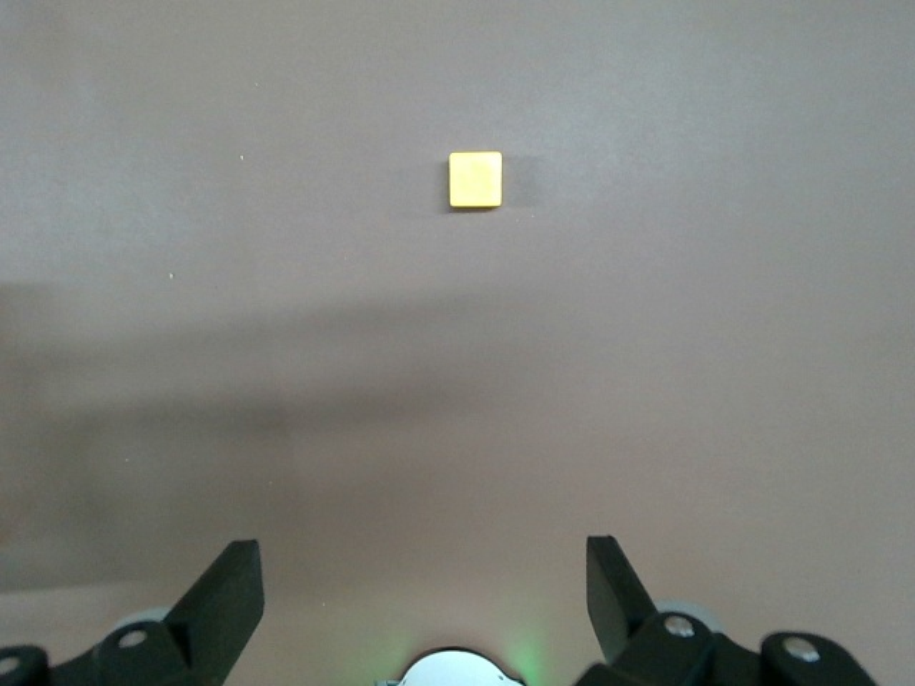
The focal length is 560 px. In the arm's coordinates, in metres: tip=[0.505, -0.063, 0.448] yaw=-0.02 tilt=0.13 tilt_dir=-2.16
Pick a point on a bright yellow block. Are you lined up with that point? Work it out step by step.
Bright yellow block: at (475, 172)
Going straight down, the gripper lands at: (474, 308)
Offset right in the picture ≈ 0.003 m
Offset up in the picture ≈ 0.139 m
Picture right, in the arm's axes = (cos(yaw), sin(yaw)) = (cos(-0.02), sin(-0.02)) = (1.000, -0.020)
Picture up, in the arm's axes = (-sin(yaw), cos(yaw)) = (0.020, 1.000)
Move = offset right × picture right + offset up × picture up = 0.003 × (1.000, -0.020) + 0.139 × (0.020, 1.000) = (0.006, 0.139) m
Target = tip + move = (0.505, -0.063) + (0.006, 0.139) = (0.511, 0.076) m
Length of the move = √(0.006² + 0.139²) = 0.139 m
Lined up (within 0.02 m)? 0.139 ≥ 0.02, so no
